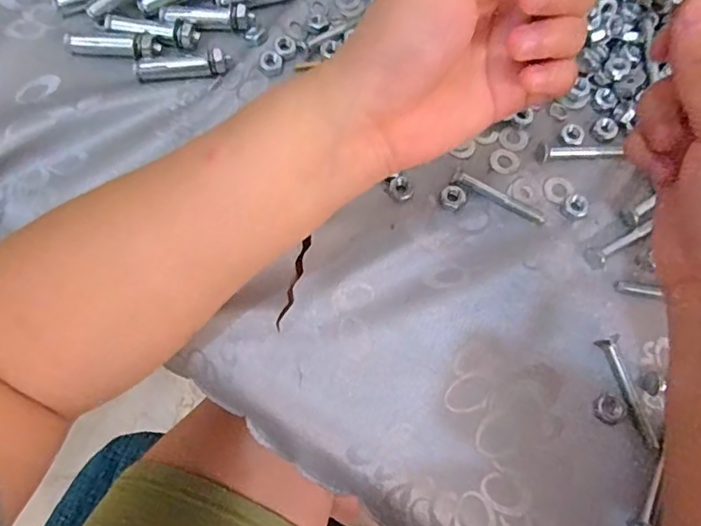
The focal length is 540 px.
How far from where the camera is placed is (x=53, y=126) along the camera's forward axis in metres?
0.29

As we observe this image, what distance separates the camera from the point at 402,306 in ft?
0.90

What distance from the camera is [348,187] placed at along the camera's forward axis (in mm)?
217

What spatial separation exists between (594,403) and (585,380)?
0.01 metres

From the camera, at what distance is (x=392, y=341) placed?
0.878 ft

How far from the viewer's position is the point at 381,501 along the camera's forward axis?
25.3 centimetres

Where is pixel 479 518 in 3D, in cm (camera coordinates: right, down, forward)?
(5.8, 11.6, 24.5)

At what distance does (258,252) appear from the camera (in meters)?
0.23

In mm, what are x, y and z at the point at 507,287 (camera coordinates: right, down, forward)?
(81, 13, 280)

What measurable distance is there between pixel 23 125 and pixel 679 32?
1.011ft

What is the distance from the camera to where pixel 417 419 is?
25.6 cm

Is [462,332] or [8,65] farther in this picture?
[8,65]

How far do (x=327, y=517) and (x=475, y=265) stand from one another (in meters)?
0.32

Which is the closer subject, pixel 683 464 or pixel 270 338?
pixel 683 464

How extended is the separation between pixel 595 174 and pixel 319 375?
19.0 cm

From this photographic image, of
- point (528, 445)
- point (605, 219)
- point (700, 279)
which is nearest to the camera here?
point (700, 279)

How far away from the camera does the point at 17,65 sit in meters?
0.31

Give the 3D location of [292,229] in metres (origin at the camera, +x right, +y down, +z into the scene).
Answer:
(-0.024, -0.014, 0.224)

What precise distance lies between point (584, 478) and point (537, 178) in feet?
0.51

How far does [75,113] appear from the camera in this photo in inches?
11.72

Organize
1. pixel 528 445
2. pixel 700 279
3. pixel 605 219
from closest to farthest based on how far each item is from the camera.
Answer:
pixel 700 279 < pixel 528 445 < pixel 605 219

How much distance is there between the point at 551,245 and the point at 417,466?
133mm

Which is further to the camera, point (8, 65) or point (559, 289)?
point (8, 65)
